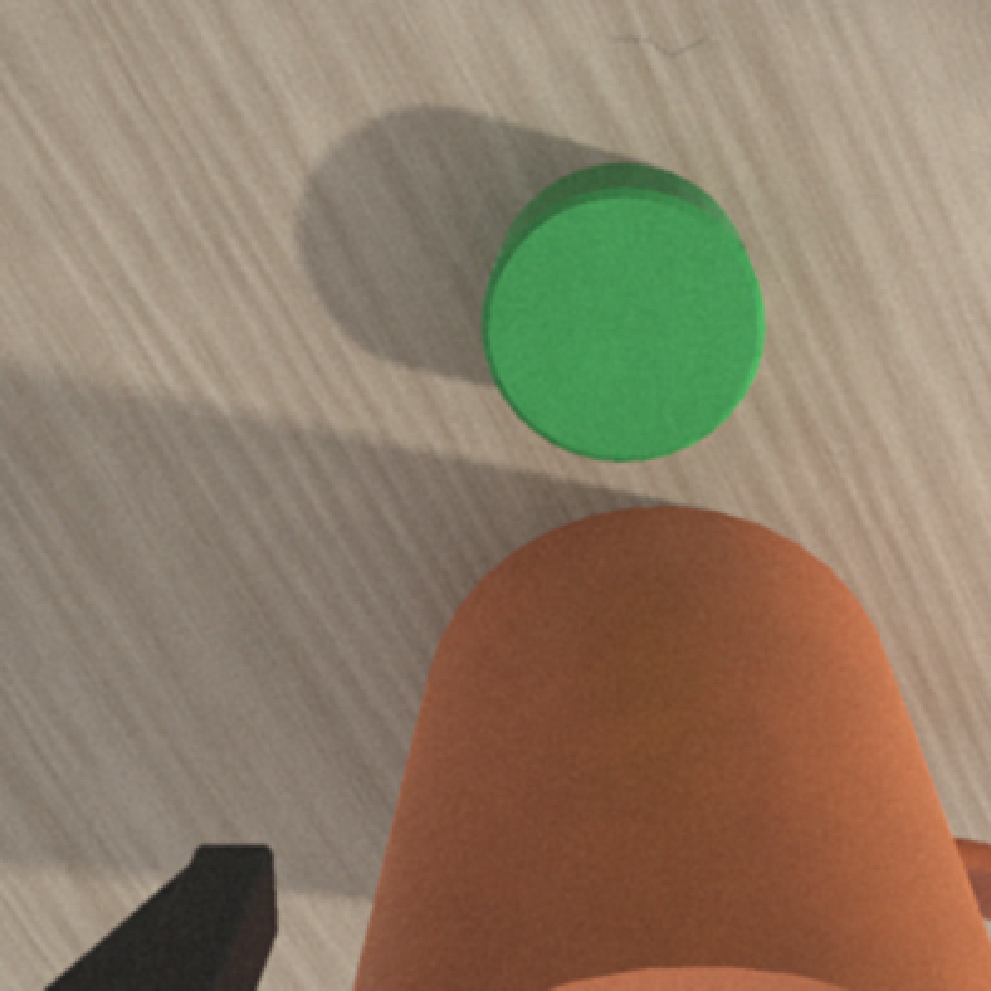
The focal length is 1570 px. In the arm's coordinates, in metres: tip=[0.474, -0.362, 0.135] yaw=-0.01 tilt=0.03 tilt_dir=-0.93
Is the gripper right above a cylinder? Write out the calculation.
Cylinder: at (622, 315)
Going straight down, the gripper lands at: (696, 443)
Offset right in the image: about -0.010 m
Offset up in the image: about 0.025 m
Image right, in the arm's axes = (cos(yaw), sin(yaw)) = (cos(-0.01), sin(-0.01)) = (1.000, -0.010)
Image up, in the arm's axes = (-sin(yaw), cos(yaw)) = (0.010, 1.000)
Move = offset right * image right + offset up * image up = -0.010 * (1.000, -0.010) + 0.025 * (0.010, 1.000) = (-0.010, 0.025) m
Target = tip + move = (0.474, -0.362) + (-0.010, 0.025) = (0.464, -0.337) m
Length of the move = sqrt((-0.010)^2 + 0.025^2) = 0.027 m
Lined up (within 0.02 m)? 0.027 >= 0.02, so no
